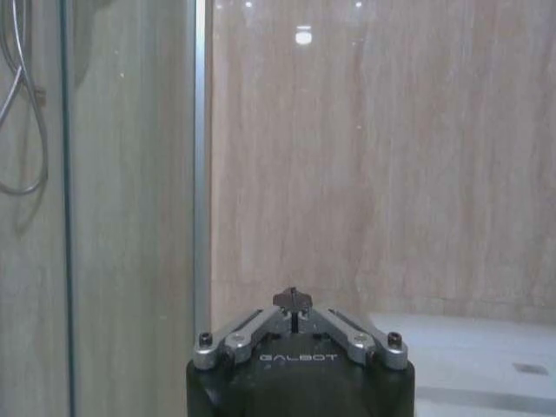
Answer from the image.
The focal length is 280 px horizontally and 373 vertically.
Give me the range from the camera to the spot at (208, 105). 70.3 centimeters
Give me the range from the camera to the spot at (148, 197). 57.0 centimeters
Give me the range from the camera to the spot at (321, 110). 68.0 centimeters
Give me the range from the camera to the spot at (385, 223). 67.4 centimeters
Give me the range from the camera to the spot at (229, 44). 72.0 centimeters
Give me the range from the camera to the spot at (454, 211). 65.7 centimeters
